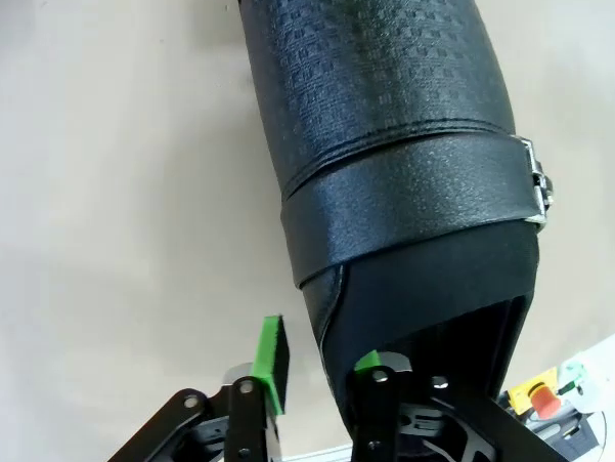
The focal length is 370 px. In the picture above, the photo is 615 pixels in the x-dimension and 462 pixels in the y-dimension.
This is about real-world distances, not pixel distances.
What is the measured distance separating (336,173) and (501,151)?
0.043 metres

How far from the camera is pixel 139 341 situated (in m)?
0.190

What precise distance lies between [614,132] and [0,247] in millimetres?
367

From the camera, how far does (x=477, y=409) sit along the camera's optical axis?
0.279 ft

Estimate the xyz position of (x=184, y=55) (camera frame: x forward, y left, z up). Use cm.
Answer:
(13.1, 4.9, 7.0)

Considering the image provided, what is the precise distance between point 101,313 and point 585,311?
1.139 feet

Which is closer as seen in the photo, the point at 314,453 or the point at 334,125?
the point at 334,125

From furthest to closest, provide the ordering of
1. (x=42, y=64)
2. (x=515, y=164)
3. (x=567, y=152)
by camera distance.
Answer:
(x=567, y=152) → (x=42, y=64) → (x=515, y=164)

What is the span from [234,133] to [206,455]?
4.75 inches

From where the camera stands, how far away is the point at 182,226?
6.45 inches

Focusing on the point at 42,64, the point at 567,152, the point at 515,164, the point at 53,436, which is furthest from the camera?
the point at 53,436

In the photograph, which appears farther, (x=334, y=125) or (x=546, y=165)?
(x=546, y=165)

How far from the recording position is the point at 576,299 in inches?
9.06

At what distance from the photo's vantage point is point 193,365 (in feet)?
0.663

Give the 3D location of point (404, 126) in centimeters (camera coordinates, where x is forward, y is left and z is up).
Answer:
(8.5, -2.3, 2.5)

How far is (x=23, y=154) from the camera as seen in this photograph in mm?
136

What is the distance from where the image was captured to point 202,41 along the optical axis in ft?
0.426

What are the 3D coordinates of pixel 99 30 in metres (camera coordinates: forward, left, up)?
(0.120, 0.085, 0.082)

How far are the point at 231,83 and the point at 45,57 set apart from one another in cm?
8.6

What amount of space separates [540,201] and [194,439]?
119mm

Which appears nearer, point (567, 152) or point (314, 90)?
point (314, 90)

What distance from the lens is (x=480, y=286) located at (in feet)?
0.260

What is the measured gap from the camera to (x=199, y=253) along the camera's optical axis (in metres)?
0.171
